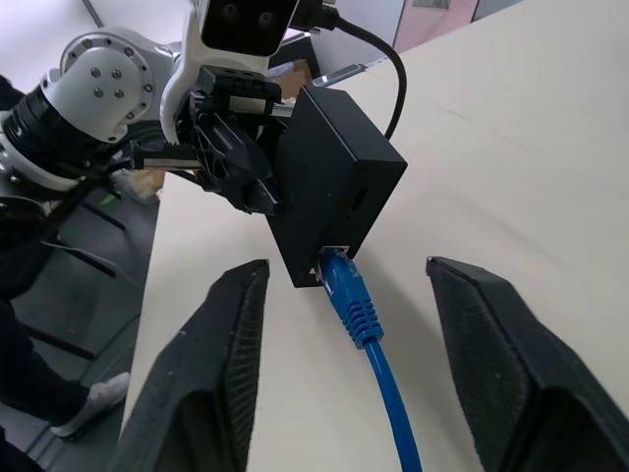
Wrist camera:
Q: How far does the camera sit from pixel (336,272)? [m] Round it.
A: 0.13
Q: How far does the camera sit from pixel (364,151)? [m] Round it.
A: 0.11
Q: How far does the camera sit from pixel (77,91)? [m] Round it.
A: 0.24
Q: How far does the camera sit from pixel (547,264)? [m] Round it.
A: 0.25
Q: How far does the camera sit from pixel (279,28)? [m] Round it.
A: 0.18
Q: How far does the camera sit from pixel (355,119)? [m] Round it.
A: 0.13
